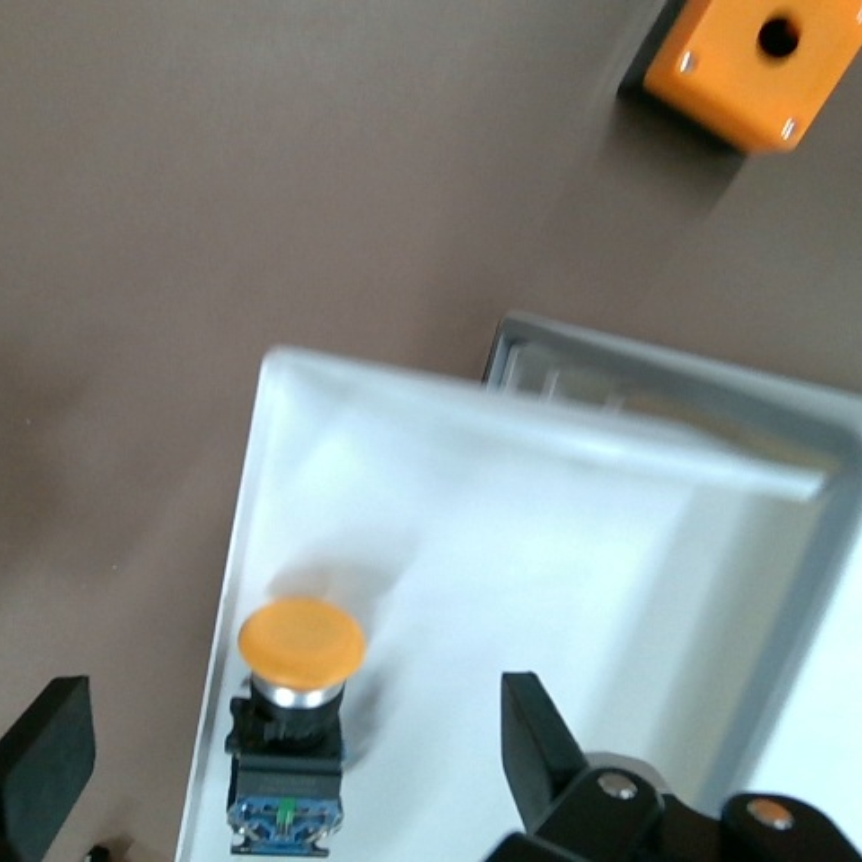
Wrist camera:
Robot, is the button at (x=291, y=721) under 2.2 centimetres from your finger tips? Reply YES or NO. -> NO.
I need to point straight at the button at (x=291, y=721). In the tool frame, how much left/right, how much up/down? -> Left 0.4 centimetres, down 2.9 centimetres.
